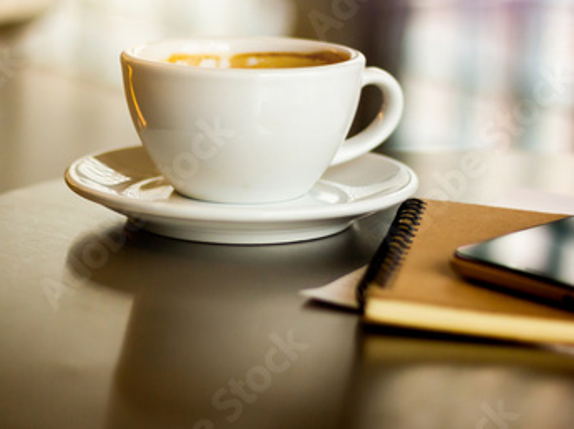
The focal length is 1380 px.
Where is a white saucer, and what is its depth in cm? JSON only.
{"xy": [241, 221], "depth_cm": 54.8}
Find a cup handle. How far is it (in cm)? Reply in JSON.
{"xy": [380, 118], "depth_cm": 63.1}
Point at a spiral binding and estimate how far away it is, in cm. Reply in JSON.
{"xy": [392, 247], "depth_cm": 53.4}
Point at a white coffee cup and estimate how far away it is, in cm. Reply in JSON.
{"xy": [251, 116], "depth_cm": 55.8}
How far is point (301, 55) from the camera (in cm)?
62.9
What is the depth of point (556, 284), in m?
0.478
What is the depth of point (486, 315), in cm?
47.8
